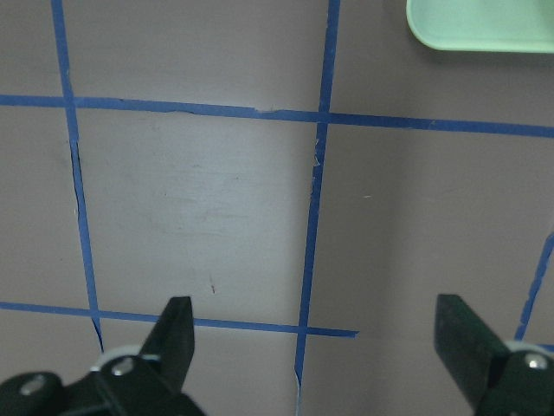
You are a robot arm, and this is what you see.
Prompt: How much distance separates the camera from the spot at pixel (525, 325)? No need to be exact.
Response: 442 millimeters

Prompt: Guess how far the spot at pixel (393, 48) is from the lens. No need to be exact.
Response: 351 millimeters

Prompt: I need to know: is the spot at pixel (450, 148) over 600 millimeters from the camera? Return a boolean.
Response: false

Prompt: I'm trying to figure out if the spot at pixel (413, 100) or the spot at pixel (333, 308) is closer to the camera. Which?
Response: the spot at pixel (413, 100)

